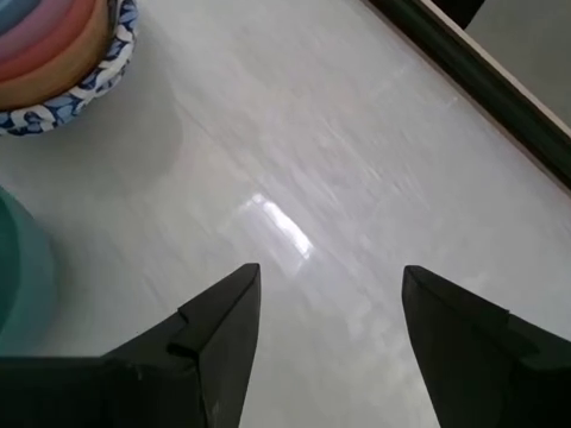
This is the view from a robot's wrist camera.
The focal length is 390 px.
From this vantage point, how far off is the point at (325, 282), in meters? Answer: around 0.294 meters
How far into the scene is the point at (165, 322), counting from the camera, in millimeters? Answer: around 71 millimeters
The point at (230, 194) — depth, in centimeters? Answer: around 30.7 centimeters
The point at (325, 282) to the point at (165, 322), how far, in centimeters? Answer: around 23.1 centimeters
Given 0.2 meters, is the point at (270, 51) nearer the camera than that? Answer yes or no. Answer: no
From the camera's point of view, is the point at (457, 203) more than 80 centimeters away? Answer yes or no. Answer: no
